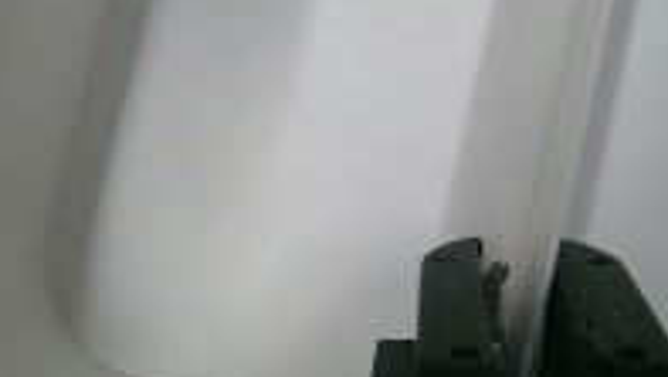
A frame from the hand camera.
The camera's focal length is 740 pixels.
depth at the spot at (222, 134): 10.8 cm.
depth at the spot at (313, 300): 10.3 cm.
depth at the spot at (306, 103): 10.7 cm.
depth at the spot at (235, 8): 11.0 cm.
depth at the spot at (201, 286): 10.5 cm.
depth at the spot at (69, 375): 9.9 cm.
